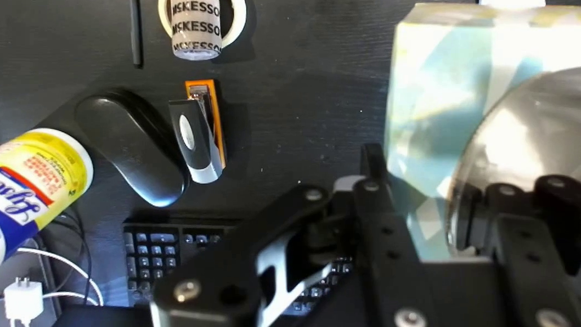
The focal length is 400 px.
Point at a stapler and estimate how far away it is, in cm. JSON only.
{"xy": [194, 112], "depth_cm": 43.7}
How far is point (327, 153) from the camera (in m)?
0.539
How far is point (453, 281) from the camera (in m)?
0.090
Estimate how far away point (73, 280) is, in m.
0.631
